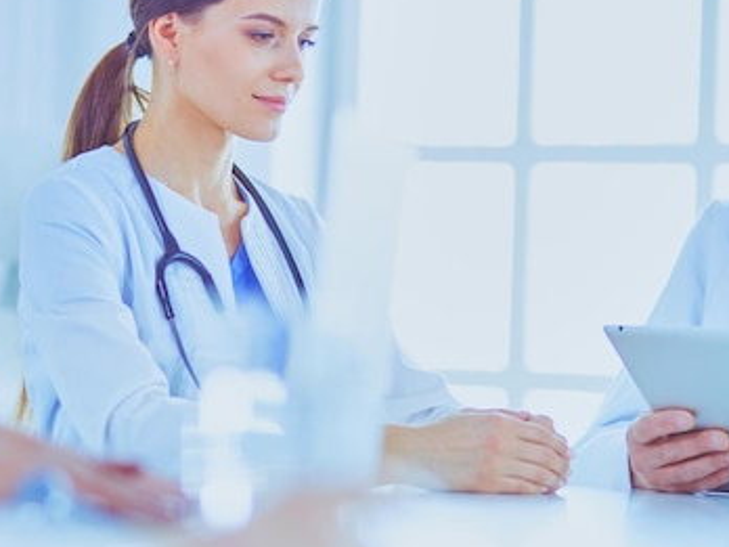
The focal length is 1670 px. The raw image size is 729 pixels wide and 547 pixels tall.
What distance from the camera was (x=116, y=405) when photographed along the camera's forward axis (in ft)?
5.63

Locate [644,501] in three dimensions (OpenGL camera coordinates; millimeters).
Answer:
(297, -242, -1785)

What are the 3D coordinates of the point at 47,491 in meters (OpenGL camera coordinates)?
(-0.08, -0.06, -0.43)

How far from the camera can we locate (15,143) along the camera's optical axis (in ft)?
11.4

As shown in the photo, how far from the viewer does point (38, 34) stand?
4.47m

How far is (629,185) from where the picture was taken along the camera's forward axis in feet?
13.9

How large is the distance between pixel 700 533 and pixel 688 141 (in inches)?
112

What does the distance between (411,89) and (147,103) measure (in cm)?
226

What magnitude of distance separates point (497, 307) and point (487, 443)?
2.57 m

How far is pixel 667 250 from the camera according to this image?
13.8 ft

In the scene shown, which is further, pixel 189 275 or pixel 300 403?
pixel 189 275

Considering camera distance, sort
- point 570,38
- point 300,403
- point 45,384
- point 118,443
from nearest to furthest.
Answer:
point 300,403 → point 118,443 → point 45,384 → point 570,38

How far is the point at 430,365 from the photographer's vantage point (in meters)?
4.40

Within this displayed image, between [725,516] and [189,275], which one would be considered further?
[189,275]

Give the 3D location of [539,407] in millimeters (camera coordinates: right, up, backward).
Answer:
(449, -344, -4304)

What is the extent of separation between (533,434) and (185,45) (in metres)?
0.69

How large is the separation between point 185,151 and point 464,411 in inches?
19.8

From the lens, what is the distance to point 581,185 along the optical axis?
428 cm

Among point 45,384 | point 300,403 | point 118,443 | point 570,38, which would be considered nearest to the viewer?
point 300,403

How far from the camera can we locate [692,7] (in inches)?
165

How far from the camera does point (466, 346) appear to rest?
4358mm

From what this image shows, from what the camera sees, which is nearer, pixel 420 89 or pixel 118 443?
pixel 118 443

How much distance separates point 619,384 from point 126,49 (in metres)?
0.84
